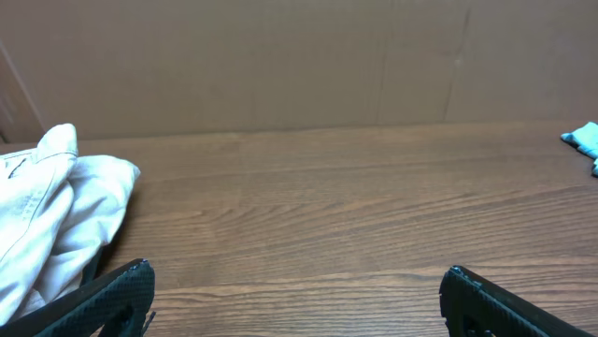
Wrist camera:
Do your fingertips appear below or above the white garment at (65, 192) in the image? In the image, the fingertips are below the white garment at (65, 192).
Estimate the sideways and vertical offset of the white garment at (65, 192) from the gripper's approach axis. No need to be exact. The gripper should go 23 centimetres left and 8 centimetres down.
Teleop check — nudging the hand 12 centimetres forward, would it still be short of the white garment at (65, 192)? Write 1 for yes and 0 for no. 1
